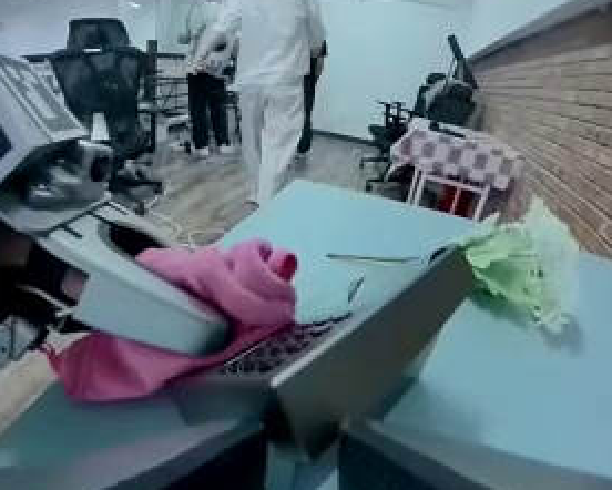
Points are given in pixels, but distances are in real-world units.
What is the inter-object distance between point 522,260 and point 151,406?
35.0cm

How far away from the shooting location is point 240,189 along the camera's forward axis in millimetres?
2525

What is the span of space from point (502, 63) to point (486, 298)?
2.67 meters

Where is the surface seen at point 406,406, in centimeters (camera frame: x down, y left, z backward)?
(11.7, -7.3, -22.1)

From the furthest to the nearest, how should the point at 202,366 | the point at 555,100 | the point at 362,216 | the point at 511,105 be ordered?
the point at 511,105 → the point at 555,100 → the point at 362,216 → the point at 202,366

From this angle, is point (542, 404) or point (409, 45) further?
point (409, 45)

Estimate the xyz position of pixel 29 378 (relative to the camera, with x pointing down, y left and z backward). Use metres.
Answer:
(0.449, 0.939, -0.901)

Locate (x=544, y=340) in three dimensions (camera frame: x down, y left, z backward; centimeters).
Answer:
(9.7, -24.1, -28.8)

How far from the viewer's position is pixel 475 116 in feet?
8.99

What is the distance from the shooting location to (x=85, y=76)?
1.46 meters

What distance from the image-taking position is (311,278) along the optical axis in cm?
34.7

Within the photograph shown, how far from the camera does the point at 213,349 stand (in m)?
0.16

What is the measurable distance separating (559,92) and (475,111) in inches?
69.66

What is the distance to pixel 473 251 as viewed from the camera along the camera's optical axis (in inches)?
13.35

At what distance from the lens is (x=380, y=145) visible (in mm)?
3193

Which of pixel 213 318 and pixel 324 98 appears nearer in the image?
pixel 213 318

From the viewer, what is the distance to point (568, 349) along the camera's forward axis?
0.28 meters

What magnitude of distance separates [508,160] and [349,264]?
1.54 metres

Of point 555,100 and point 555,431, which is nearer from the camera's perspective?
point 555,431

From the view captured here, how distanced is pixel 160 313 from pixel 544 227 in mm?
354

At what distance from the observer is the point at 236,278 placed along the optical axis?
6.51 inches

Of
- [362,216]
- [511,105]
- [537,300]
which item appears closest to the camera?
[537,300]

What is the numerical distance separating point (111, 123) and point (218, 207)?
0.85 meters
